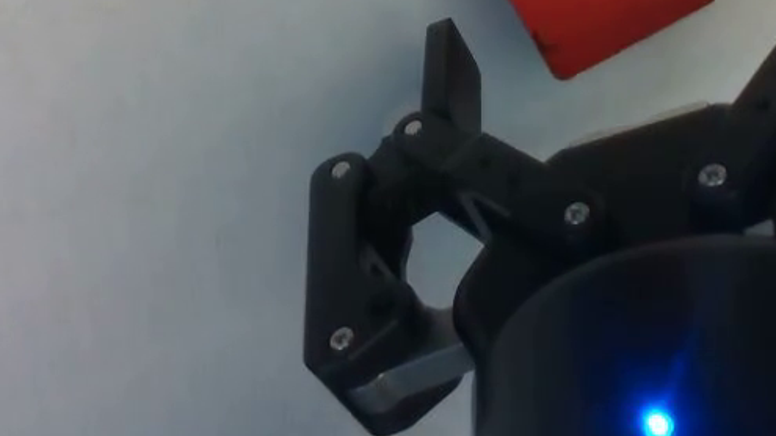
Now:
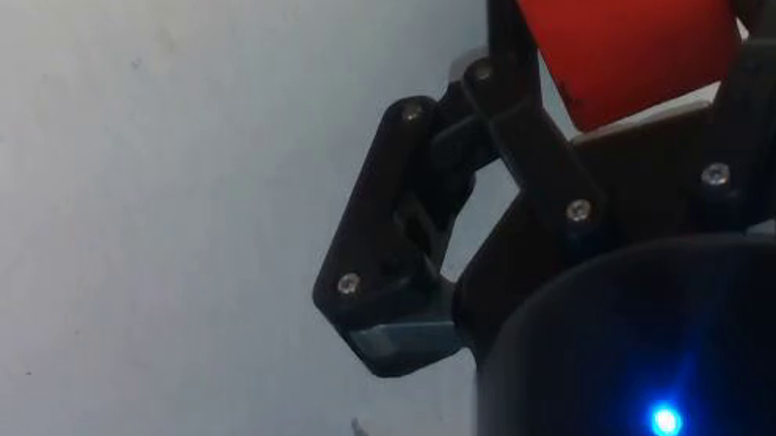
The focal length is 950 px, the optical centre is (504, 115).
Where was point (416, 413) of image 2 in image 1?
out of view
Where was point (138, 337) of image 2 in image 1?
out of view
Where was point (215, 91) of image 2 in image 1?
[36, 92]
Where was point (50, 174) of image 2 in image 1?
out of view
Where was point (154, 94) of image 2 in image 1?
out of view
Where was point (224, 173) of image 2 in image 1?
[64, 195]
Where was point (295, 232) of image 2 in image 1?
[170, 260]
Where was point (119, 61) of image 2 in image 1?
out of view
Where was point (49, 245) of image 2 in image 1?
out of view
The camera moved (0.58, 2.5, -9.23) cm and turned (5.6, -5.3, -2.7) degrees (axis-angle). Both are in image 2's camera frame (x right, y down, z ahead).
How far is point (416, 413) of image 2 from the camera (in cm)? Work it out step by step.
Same point in image 1: out of view, so can't triangulate
Estimated depth ≈ 48.3 cm
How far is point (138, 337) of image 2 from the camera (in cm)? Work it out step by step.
Same point in image 1: out of view, so can't triangulate
Estimated depth ≈ 43.9 cm
